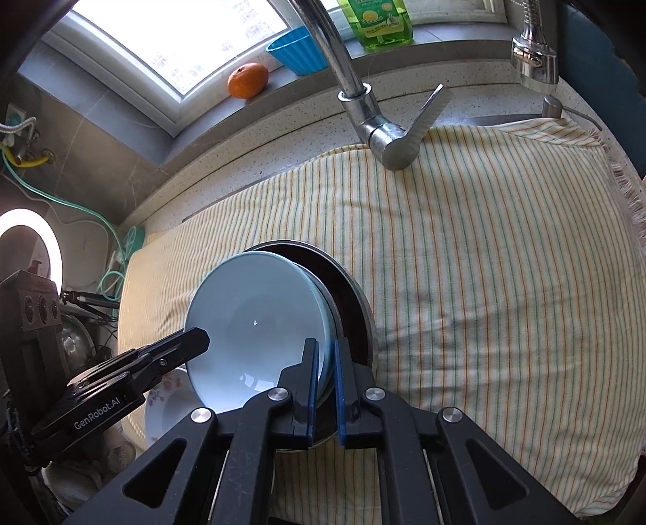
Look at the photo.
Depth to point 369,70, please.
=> 27.0 centimetres
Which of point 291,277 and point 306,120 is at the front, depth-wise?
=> point 291,277
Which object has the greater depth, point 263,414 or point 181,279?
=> point 181,279
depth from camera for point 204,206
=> 42.1 centimetres
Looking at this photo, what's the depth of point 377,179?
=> 23.5 centimetres
